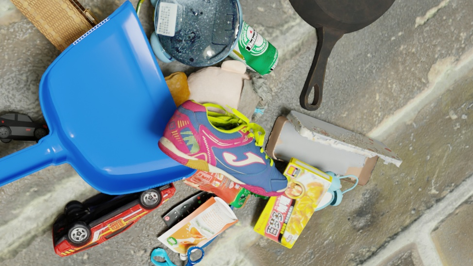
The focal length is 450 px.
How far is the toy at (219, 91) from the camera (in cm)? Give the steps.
Opposite edges: (165, 76), (270, 96)
True size across the view ≈ 15.9 cm
Apparent size = √((270 − 165)² + (96 − 76)²) = 107 px
Distance from the camera = focal length × true size ÷ apparent size = 450 × 15.9 ÷ 107 = 66.9 cm
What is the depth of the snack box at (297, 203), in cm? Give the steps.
Opposite edges: (314, 166), (274, 241)
True size across the view ≈ 14.2 cm
Apparent size = √((314 − 274)² + (241 − 166)²) = 85 px
Distance from the camera = focal length × true size ÷ apparent size = 450 × 14.2 ÷ 85 = 75.2 cm
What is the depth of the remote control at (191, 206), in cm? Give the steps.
Opposite edges: (164, 222), (207, 192)
True size across the view ≈ 8.7 cm
Apparent size = √((207 − 164)² + (222 − 192)²) = 52 px
Distance from the camera = focal length × true size ÷ apparent size = 450 × 8.7 ÷ 52 = 75.3 cm
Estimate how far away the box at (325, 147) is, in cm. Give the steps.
Opposite edges: (274, 123), (399, 166)
True size across the view ≈ 22.8 cm
Apparent size = √((399 − 274)² + (166 − 123)²) = 132 px
Distance from the camera = focal length × true size ÷ apparent size = 450 × 22.8 ÷ 132 = 77.7 cm
